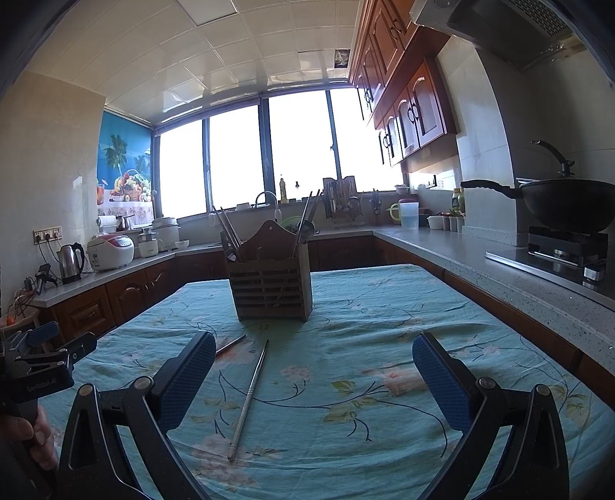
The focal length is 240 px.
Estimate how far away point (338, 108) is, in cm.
182.1
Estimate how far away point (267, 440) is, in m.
0.156
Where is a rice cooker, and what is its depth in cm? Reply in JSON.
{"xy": [110, 255], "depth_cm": 95.8}
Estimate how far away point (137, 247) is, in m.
1.444
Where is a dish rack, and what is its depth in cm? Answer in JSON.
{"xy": [272, 282], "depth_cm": 39.2}
